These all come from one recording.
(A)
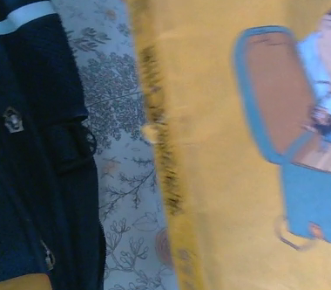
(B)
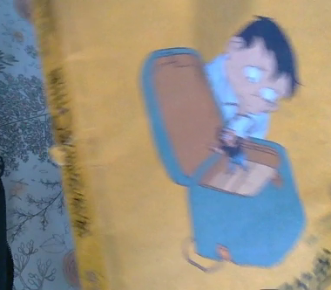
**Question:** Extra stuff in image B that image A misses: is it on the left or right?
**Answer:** right

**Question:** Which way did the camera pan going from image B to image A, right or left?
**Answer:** left

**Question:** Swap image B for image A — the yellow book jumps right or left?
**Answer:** right

